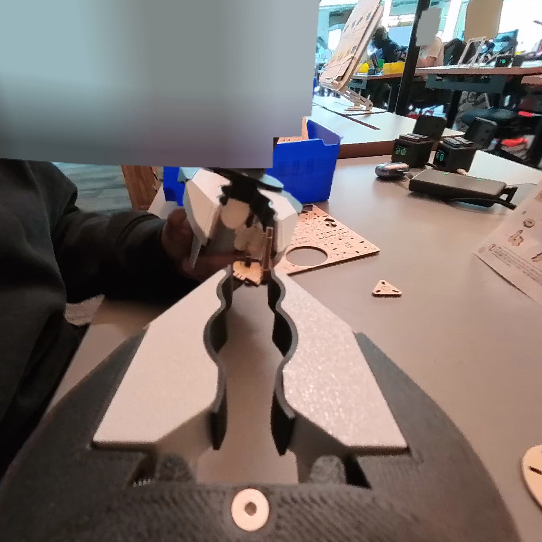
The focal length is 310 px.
[request] Give the depth of point (536,377) relative to the camera. Measure in mm. Answer in JSON.
[reply] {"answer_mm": 239}
[request] What's the distance to point (335,139) from the camera position? Measure in mm. Answer in JSON.
[reply] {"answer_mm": 533}
[request] Depth of point (297,253) from the viewer? Measure in mm. Answer in JSON.
[reply] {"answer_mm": 412}
[request] Which one is closer up, point (328,296) or point (196,335)? Answer in JSON.
[reply] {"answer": "point (196,335)"}
[request] What depth does the camera see point (257,355) at? Measure in mm. Answer in JSON.
[reply] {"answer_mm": 265}
